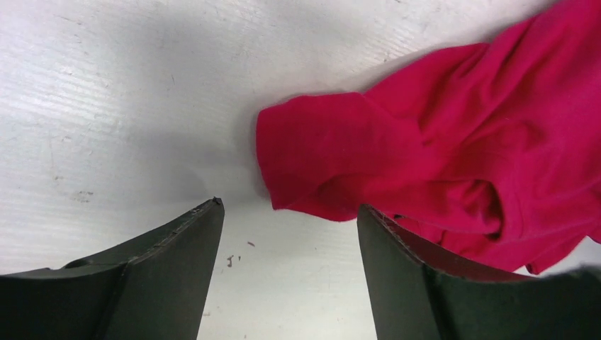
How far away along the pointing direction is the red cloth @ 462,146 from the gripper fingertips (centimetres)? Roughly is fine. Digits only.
4
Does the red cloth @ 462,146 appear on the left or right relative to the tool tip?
right
